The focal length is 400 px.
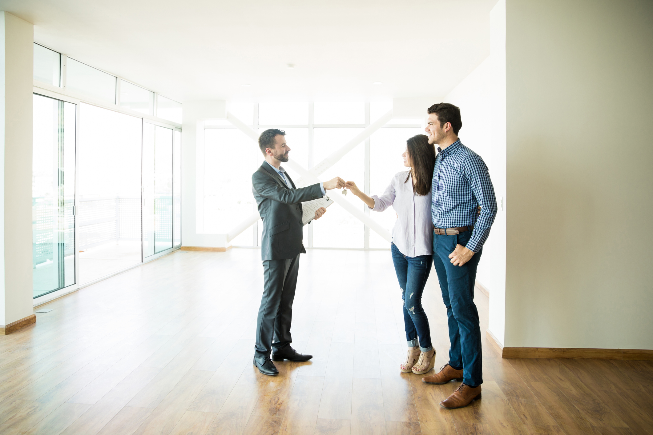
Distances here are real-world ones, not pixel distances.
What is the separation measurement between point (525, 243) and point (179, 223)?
258 inches

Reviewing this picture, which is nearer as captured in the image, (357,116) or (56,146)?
(56,146)

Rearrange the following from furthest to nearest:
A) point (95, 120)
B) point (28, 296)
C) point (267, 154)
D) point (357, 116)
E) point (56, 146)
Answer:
point (357, 116)
point (95, 120)
point (56, 146)
point (28, 296)
point (267, 154)

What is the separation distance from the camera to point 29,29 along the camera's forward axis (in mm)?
3705

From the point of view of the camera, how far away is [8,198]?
3502 mm

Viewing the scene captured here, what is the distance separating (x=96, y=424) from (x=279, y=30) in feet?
11.6

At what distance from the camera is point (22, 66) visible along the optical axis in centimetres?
361

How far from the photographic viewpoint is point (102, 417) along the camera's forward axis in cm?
218

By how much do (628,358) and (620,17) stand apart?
245 centimetres

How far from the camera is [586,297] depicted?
115 inches

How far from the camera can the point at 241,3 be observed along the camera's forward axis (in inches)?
130

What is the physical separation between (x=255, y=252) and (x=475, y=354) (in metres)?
5.89

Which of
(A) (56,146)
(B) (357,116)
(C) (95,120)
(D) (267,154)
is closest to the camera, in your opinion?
(D) (267,154)

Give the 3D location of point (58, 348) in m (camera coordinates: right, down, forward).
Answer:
(-2.10, 1.02, 3.14)

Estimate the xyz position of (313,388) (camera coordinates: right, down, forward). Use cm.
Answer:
(-8, 108, 254)

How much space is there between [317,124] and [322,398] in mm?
6407

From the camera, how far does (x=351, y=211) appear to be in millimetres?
7102

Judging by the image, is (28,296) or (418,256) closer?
(418,256)

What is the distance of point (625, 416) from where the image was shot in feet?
7.20

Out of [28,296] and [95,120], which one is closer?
[28,296]

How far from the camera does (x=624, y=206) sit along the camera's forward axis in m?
2.87

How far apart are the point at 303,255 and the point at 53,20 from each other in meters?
4.99

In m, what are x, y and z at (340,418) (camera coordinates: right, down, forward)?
(0.08, 1.10, 2.20)
